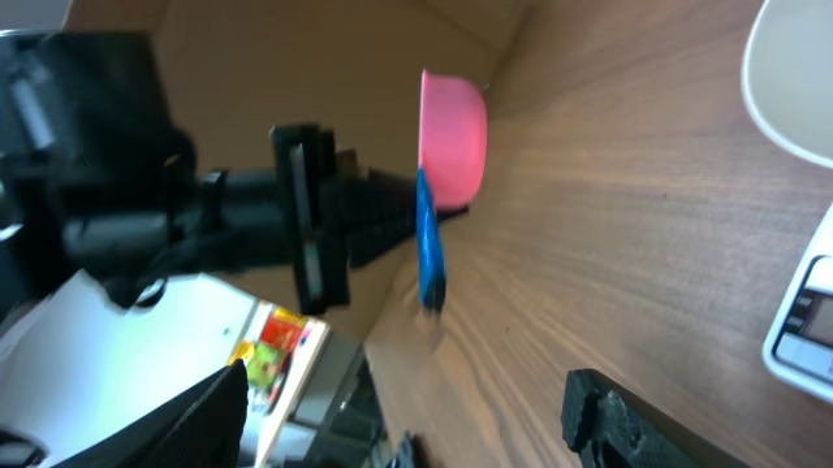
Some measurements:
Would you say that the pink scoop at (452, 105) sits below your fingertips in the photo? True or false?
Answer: false
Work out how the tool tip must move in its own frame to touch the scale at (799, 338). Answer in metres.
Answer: right 0.181m; down 0.055m; forward 0.087m
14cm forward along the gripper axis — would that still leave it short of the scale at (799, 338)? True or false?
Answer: false
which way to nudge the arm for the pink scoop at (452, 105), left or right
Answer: right
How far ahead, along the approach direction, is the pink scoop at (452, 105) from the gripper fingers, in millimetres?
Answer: around 140mm
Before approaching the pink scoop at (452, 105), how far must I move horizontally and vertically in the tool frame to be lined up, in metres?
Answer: right 0.019m; up 0.043m
